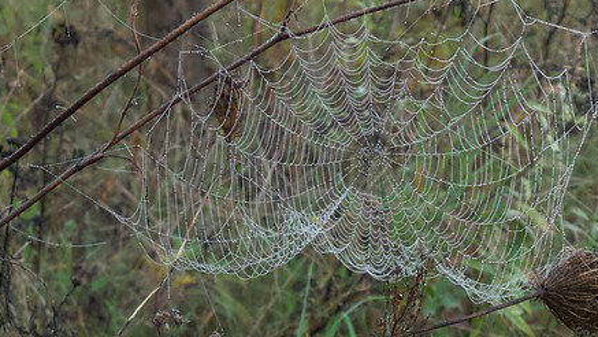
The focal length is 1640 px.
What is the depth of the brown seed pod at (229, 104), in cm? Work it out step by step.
Endpoints: (229, 75), (227, 140)
Real size ≈ 2.4 cm
Size in pixels = √((229 − 227)² + (140 − 75)²) = 65 px
Distance from the camera = focal length × real size / size in pixels = 1640 × 2.4 / 65 = 60.6 cm
